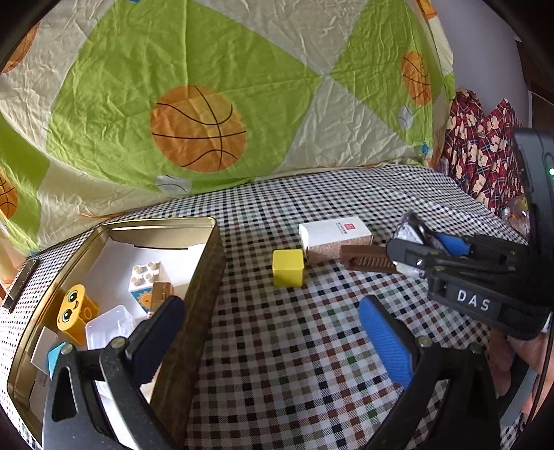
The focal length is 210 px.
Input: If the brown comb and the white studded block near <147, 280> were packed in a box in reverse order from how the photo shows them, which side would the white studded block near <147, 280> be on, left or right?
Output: right
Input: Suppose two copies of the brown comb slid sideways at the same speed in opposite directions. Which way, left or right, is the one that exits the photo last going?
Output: left
